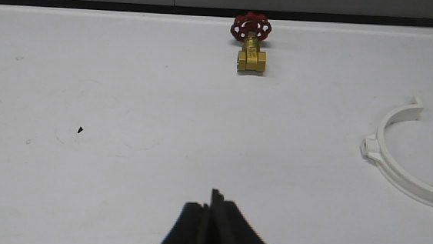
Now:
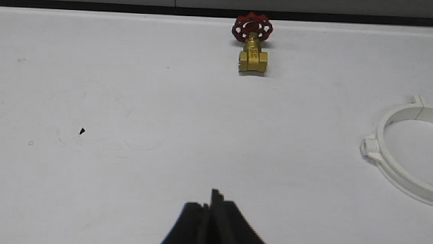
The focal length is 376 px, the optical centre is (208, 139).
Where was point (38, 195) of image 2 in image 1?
[35, 194]
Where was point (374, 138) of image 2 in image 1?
[374, 138]
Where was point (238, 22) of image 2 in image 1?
[237, 22]
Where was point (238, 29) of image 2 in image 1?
[236, 29]
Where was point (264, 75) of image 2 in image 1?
[262, 74]
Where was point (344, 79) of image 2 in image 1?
[344, 79]
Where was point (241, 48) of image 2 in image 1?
[239, 48]
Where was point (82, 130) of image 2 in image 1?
[80, 129]
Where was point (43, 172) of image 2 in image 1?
[40, 171]
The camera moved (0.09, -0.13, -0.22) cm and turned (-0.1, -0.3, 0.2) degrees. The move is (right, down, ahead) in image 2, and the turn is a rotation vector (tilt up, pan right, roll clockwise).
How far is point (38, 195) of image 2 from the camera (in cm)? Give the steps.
Same point in image 1: (35, 194)
Lens distortion: small
Without the rotation = (35, 194) rotated by (0.1, 0.3, -0.2) degrees = (38, 194)
Disparity in y = 194 - 195 = -1 px, too small to triangulate
Depth: about 35.8 cm
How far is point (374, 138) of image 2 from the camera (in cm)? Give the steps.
Same point in image 1: (374, 138)
Lens distortion: small
Without the rotation = (374, 138) rotated by (0.1, 0.3, -0.2) degrees = (376, 137)
Disparity in x = 376 - 374 = 2 px, too small to triangulate
Depth: about 39.9 cm
